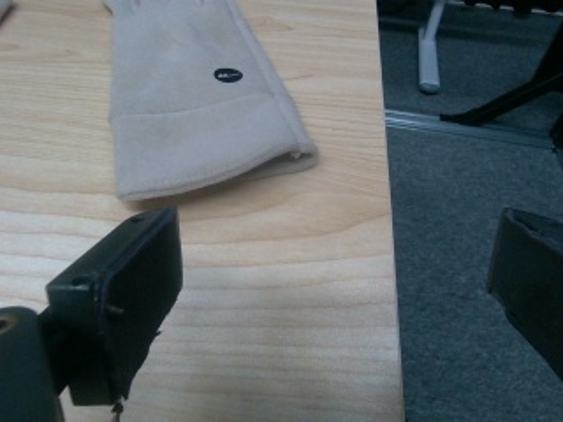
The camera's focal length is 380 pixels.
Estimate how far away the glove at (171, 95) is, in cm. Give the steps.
Real size ≈ 8.5 cm
Opposite edges: (111, 101), (281, 85)
Size in pixels = √((281 - 111)² + (101 - 85)²) = 171 px
Distance from the camera = focal length · real size / size in pixels = 380 · 8.5 / 171 = 18.9 cm
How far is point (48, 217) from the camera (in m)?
0.148
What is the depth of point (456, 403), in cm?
70.3
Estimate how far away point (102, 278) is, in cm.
6.3
